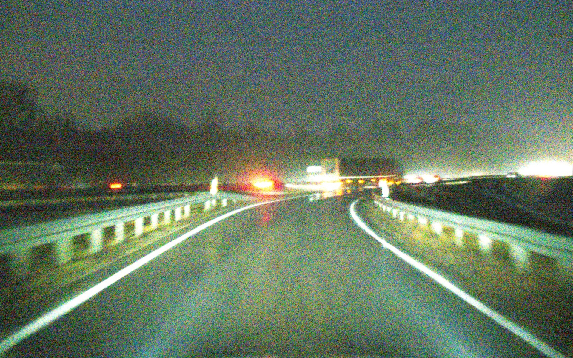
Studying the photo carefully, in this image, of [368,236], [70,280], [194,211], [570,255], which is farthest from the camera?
[194,211]

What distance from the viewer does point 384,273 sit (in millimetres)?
7750

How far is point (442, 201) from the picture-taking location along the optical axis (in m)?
18.6

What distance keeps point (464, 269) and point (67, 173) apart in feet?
192

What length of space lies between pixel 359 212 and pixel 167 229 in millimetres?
9322

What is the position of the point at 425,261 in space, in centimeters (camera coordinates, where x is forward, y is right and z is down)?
(867, 241, 147)

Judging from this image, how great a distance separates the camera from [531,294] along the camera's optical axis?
6172 millimetres

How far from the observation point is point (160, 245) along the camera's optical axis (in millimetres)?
10054

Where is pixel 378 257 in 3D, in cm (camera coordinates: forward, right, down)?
(935, 170, 151)

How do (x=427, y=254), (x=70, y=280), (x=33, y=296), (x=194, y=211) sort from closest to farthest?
1. (x=33, y=296)
2. (x=70, y=280)
3. (x=427, y=254)
4. (x=194, y=211)

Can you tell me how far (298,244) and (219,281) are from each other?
13.0 feet

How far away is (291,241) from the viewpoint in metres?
11.3

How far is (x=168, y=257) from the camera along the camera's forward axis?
351 inches

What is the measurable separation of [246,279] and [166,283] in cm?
117

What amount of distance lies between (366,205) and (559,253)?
16582mm

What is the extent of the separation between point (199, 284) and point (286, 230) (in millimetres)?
7100

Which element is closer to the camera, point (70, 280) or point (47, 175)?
point (70, 280)

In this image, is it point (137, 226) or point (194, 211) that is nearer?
point (137, 226)

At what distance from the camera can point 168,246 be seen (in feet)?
33.6

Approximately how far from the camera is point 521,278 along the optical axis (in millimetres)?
6551

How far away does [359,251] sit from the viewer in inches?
388

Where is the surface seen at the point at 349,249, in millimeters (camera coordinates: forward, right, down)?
(10287, 1236, 1494)

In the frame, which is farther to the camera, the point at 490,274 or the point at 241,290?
the point at 490,274
